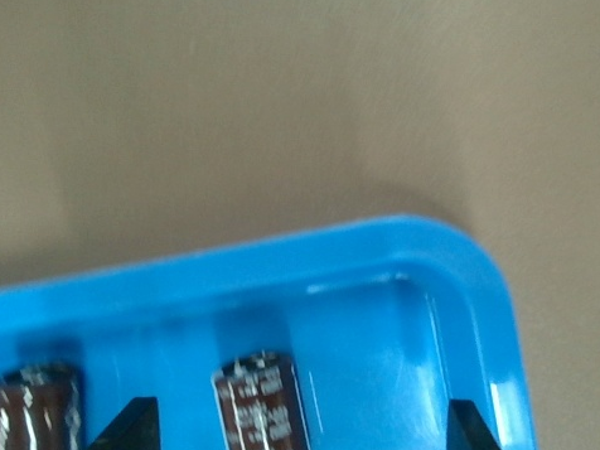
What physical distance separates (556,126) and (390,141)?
0.202ft

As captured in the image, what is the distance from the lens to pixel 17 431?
0.599 feet

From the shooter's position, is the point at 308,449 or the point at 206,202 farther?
the point at 206,202

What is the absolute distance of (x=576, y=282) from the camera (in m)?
0.177

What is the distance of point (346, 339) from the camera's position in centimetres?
18.6

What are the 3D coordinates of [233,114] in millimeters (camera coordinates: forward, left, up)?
(194, 25, 43)

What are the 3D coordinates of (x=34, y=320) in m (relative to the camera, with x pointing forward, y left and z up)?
(0.171, 0.090, -0.033)

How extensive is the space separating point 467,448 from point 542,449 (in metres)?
0.085

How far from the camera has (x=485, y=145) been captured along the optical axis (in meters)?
0.180

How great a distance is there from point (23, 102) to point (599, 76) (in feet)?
0.735

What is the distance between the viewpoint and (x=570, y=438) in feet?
0.591

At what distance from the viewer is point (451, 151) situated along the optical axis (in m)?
0.182

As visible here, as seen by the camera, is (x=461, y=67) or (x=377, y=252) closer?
(x=377, y=252)

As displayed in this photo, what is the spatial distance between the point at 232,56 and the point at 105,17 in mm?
54

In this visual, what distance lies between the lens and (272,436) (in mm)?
162

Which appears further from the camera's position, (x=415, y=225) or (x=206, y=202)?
(x=206, y=202)

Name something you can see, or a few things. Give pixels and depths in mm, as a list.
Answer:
- dark-brown electrolytic capacitor (262, 429): 162 mm
- tray floor (393, 363): 184 mm

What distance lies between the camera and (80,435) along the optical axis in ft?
0.651
